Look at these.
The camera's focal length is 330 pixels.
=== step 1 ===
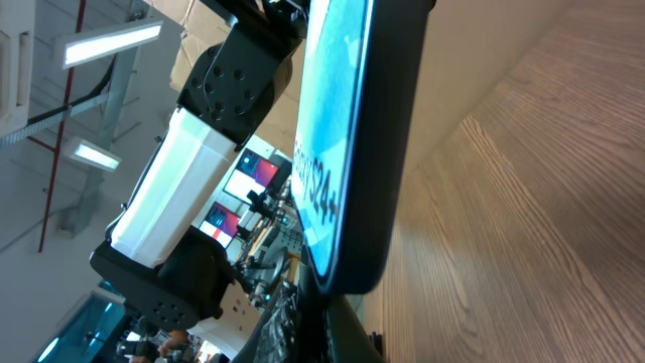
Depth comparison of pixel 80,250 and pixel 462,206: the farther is pixel 80,250.
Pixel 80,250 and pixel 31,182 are 1.3 m apart.
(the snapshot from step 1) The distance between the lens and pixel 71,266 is 4.7 m.
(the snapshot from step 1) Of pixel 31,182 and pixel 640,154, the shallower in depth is pixel 640,154.
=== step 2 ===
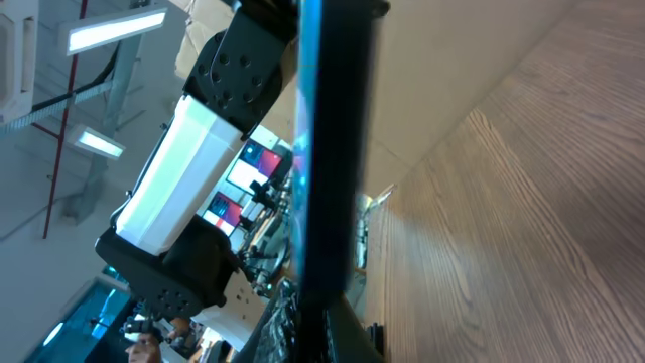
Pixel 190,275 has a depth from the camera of 0.3 m.
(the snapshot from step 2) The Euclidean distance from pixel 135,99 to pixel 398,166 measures 4.5 m.
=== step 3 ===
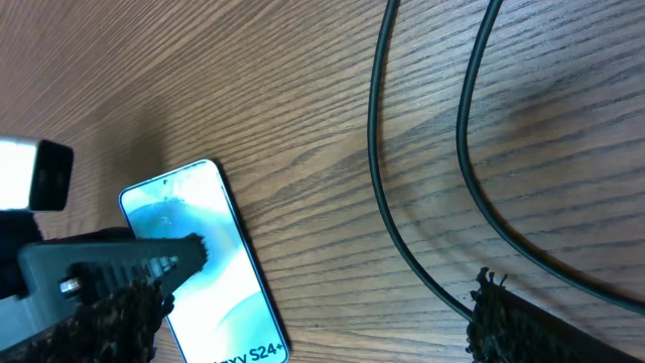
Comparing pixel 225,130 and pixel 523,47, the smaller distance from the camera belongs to pixel 523,47.
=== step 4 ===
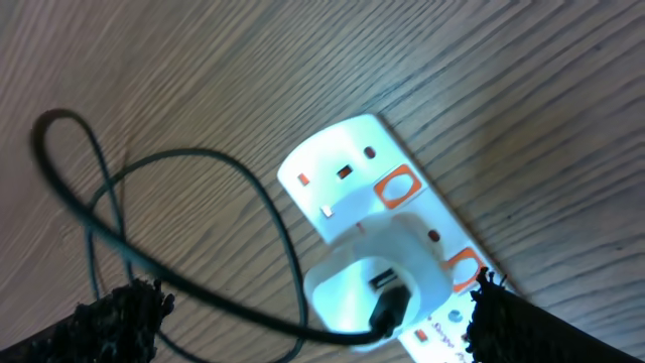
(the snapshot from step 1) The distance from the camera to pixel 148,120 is 4.4 m.
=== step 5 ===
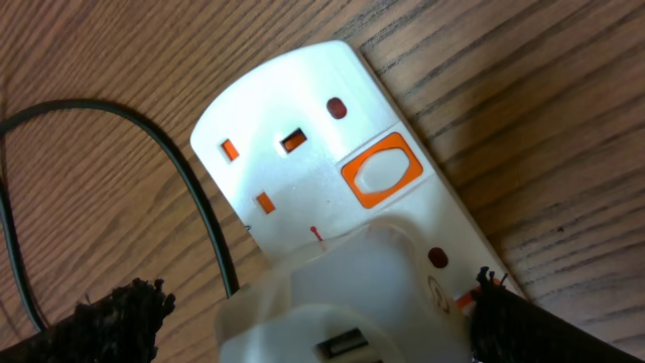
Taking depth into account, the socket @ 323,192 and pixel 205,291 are 0.1 m apart.
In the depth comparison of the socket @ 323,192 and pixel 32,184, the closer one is the socket @ 323,192.
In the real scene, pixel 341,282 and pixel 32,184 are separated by 0.2 m, point to point.
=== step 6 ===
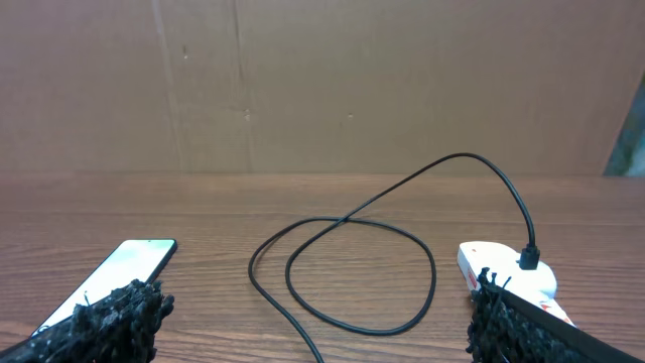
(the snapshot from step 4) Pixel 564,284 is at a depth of 0.2 m.
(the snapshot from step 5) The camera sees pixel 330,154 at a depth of 0.1 m.
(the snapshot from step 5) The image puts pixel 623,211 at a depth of 0.1 m.
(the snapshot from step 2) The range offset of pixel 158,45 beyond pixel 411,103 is 3.1 m.
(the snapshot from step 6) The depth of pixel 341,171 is 0.6 m.
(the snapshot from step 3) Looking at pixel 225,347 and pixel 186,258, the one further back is pixel 225,347.
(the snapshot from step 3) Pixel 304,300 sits 0.2 m from the camera.
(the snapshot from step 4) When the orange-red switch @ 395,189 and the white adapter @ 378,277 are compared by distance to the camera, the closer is the white adapter.
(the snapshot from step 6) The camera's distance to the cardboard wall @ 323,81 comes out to 0.6 m.
